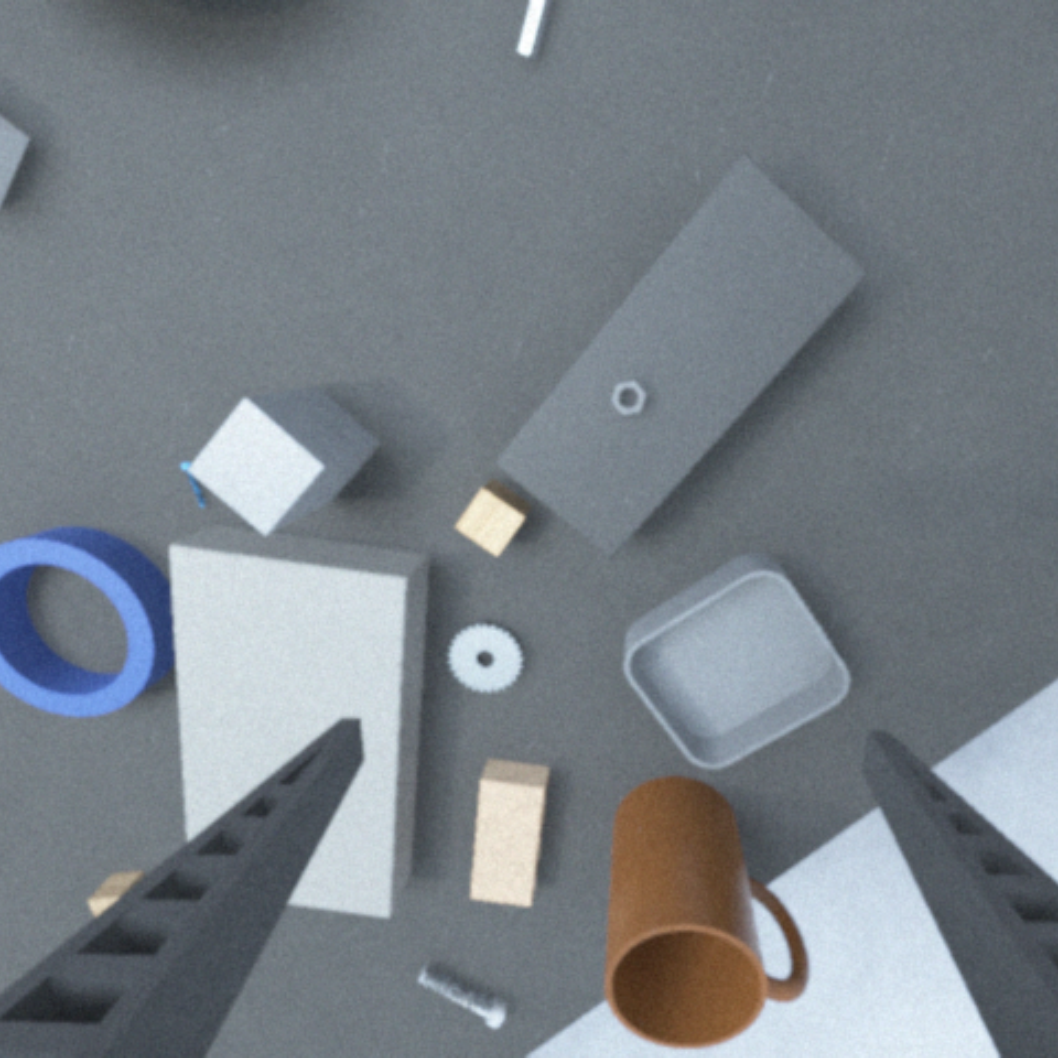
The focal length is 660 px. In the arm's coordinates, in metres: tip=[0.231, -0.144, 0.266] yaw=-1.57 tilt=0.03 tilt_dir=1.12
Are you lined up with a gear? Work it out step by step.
Gear: pixel (481, 668)
Where the gripper would land: (628, 529)
Offset right in the image ≈ -0.078 m
Offset up in the image ≈ -0.092 m
Image right, in the arm's axes = (cos(yaw), sin(yaw)) = (cos(-1.57), sin(-1.57)) = (0.001, -1.000)
Image up, in the arm's axes = (-sin(yaw), cos(yaw)) = (1.000, 0.001)
Move = offset right * image right + offset up * image up = -0.078 * (0.001, -1.000) + (-0.092) * (1.000, 0.001) = (-0.092, 0.078) m
New position = tip + move = (0.231, -0.144) + (-0.092, 0.078) = (0.139, -0.066) m
Length of the move = sqrt((-0.092)^2 + 0.078^2) = 0.121 m
Lined up (within 0.02 m)? 0.121 >= 0.02, so no
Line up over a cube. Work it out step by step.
Cube: pixel (494, 516)
Where the gripper would land: (628, 529)
Offset right in the image ≈ -0.065 m
Offset up in the image ≈ -0.001 m
Image right, in the arm's axes = (cos(yaw), sin(yaw)) = (cos(-1.57), sin(-1.57)) = (0.001, -1.000)
Image up, in the arm's axes = (-sin(yaw), cos(yaw)) = (1.000, 0.001)
Move = offset right * image right + offset up * image up = -0.065 * (0.001, -1.000) + (-0.001) * (1.000, 0.001) = (-0.001, 0.065) m
New position = tip + move = (0.231, -0.144) + (-0.001, 0.065) = (0.230, -0.079) m
Length of the move = sqrt((-0.001)^2 + 0.065^2) = 0.065 m
Lined up already (within 0.02 m)? 0.065 >= 0.02, so no
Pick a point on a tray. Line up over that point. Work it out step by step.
Tray: pixel (732, 662)
Where the gripper would land: (628, 529)
Offset right in the image ≈ 0.059 m
Offset up in the image ≈ -0.085 m
Image right, in the arm's axes = (cos(yaw), sin(yaw)) = (cos(-1.57), sin(-1.57)) = (0.001, -1.000)
Image up, in the arm's axes = (-sin(yaw), cos(yaw)) = (1.000, 0.001)
Move = offset right * image right + offset up * image up = 0.059 * (0.001, -1.000) + (-0.085) * (1.000, 0.001) = (-0.085, -0.059) m
New position = tip + move = (0.231, -0.144) + (-0.085, -0.059) = (0.146, -0.203) m
Length of the move = sqrt((-0.085)^2 + (-0.059)^2) = 0.103 m
Lined up already (within 0.02 m)? 0.103 >= 0.02, so no
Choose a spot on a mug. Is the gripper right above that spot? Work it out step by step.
Mug: pixel (688, 889)
Where the gripper would land: (628, 529)
Offset right in the image ≈ 0.034 m
Offset up in the image ≈ -0.161 m
Image right, in the arm's axes = (cos(yaw), sin(yaw)) = (cos(-1.57), sin(-1.57)) = (0.001, -1.000)
Image up, in the arm's axes = (-sin(yaw), cos(yaw)) = (1.000, 0.001)
Move = offset right * image right + offset up * image up = 0.034 * (0.001, -1.000) + (-0.161) * (1.000, 0.001) = (-0.161, -0.034) m
New position = tip + move = (0.231, -0.144) + (-0.161, -0.034) = (0.070, -0.178) m
Length of the move = sqrt((-0.161)^2 + (-0.034)^2) = 0.165 m
Lined up (within 0.02 m)? 0.165 >= 0.02, so no
